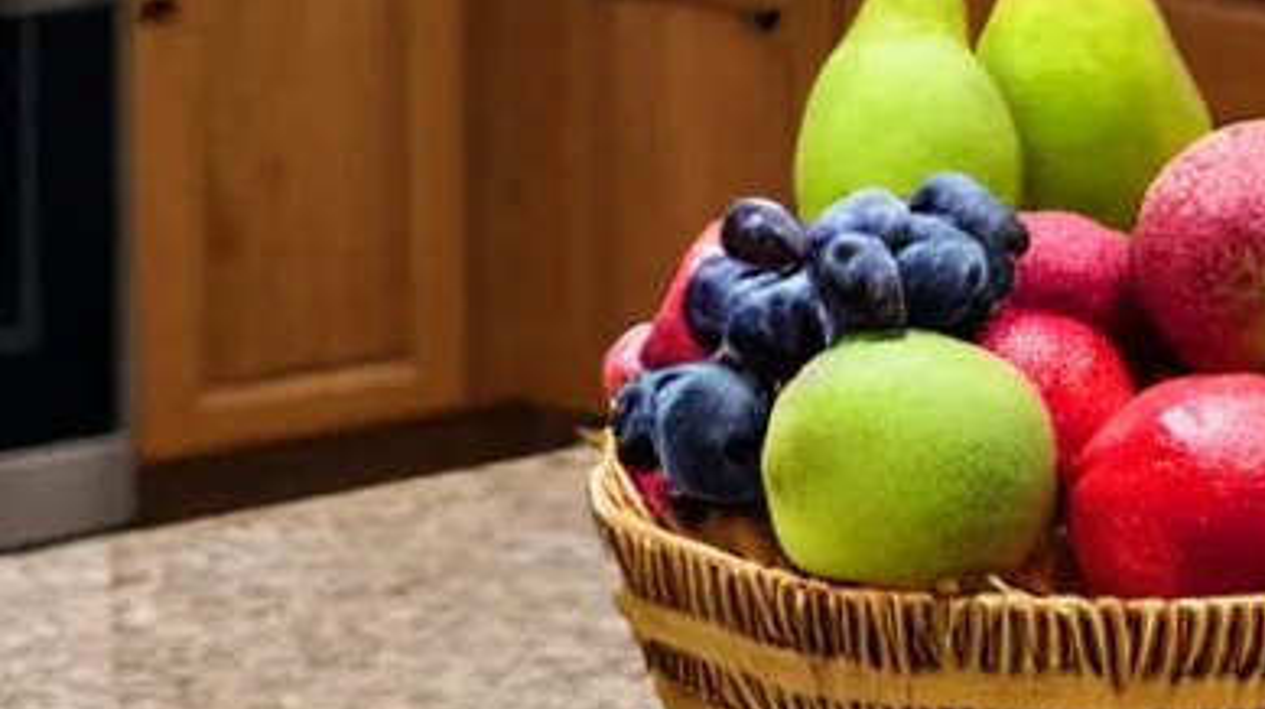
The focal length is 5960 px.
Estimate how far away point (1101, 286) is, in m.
1.626
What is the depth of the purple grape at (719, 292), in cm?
160.5
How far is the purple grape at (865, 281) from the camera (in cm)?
155.8
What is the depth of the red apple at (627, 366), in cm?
171.6
